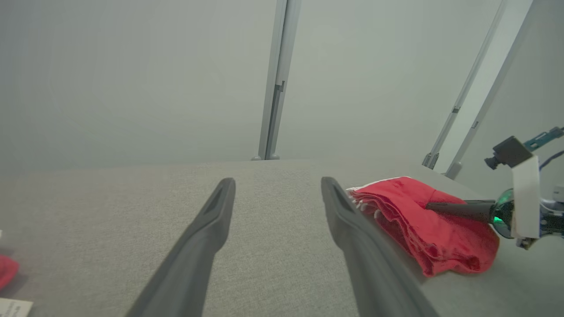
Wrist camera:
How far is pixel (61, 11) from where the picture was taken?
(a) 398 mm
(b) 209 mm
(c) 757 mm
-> (a)
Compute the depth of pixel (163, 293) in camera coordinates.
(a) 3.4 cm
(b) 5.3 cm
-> (b)
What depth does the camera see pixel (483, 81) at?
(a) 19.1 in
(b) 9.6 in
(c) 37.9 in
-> (c)
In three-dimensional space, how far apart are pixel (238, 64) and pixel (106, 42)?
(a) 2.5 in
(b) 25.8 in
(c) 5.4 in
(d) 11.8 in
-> (d)
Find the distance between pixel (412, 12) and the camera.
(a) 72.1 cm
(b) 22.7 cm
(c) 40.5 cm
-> (a)
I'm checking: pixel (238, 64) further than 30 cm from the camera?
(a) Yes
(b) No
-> (a)
